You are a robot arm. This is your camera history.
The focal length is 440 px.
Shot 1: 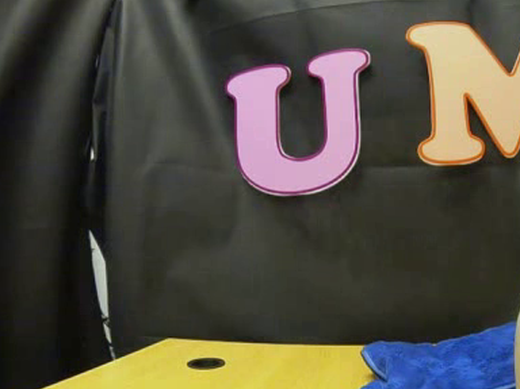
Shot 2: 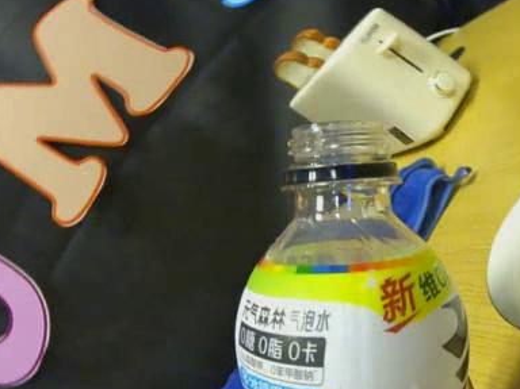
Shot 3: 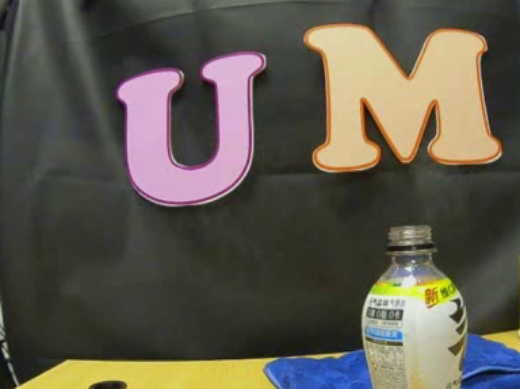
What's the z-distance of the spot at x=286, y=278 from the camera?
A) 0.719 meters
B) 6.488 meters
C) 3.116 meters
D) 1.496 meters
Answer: A) 0.719 meters
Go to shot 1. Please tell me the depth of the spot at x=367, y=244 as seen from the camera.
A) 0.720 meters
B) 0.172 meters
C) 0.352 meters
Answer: A) 0.720 meters
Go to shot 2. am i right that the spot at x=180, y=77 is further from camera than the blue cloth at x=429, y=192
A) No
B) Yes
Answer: B) Yes
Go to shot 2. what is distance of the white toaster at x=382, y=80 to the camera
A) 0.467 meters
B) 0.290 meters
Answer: A) 0.467 meters
